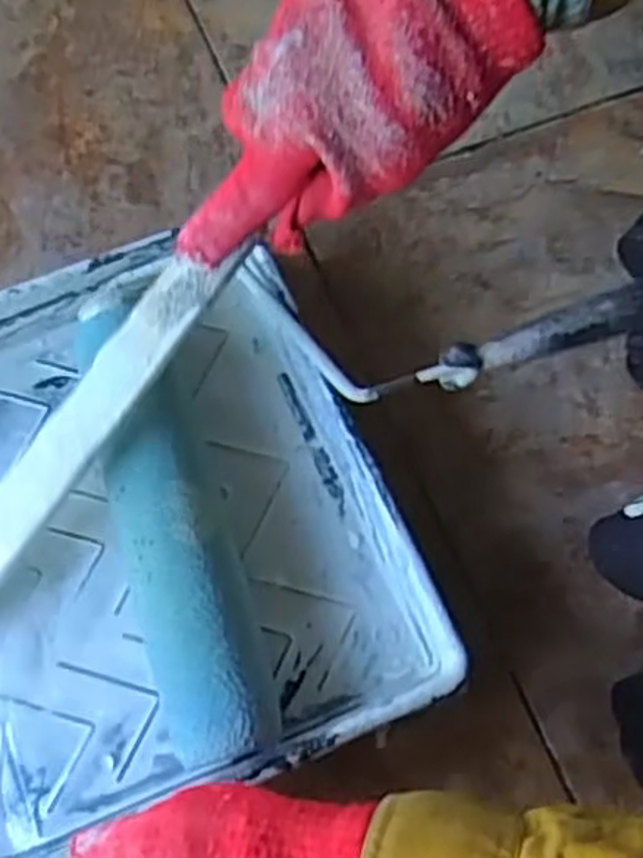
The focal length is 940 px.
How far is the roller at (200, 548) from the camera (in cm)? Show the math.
Edges: (599, 294), (199, 768)
Physical size ≈ 31.0 cm
Size in pixels = sqrt((599 - 199)^2 + (768 - 294)^2) = 620 px
Distance = focal length * physical size / size in pixels = 940 * 31.0 / 620 = 47.0 cm
